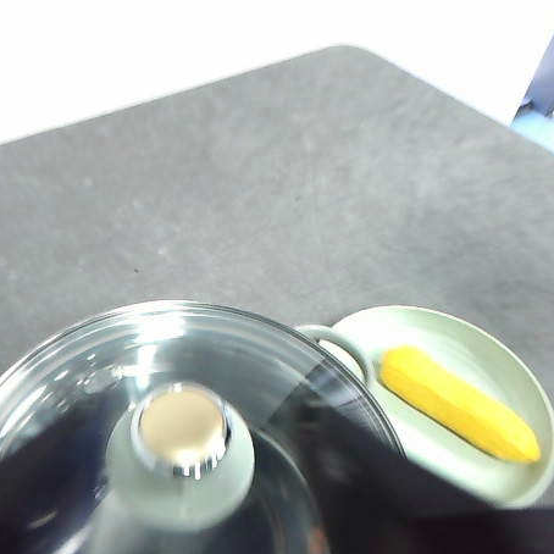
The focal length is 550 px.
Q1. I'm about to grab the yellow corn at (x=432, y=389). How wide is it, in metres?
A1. 0.039 metres.

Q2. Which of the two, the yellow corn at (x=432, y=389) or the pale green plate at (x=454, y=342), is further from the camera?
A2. The pale green plate.

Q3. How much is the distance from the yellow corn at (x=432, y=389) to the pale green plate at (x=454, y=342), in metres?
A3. 0.094 metres.

